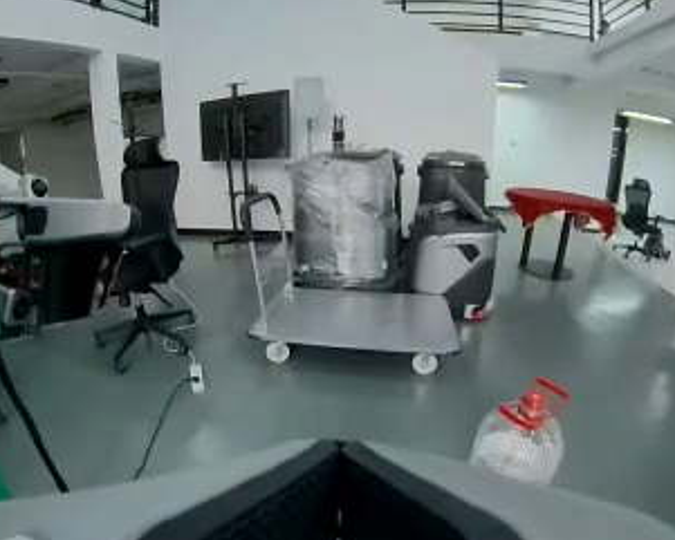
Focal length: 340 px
Roughly how far is the spot at pixel column 319, row 164 from the spot at pixel column 149, row 301 in the actual scene? Measure in feet. No need to be exact.
6 feet
Roughly how far is the spot at pixel column 622, row 119 from the spot at pixel column 355, row 30 in the actual scene? Measure in feet. No need to be exact.
23 feet
Roughly how far is the spot at pixel column 646, row 402 from the spot at pixel column 557, row 70 in the actual scene? Measure in feet. No need to be exact.
15 feet
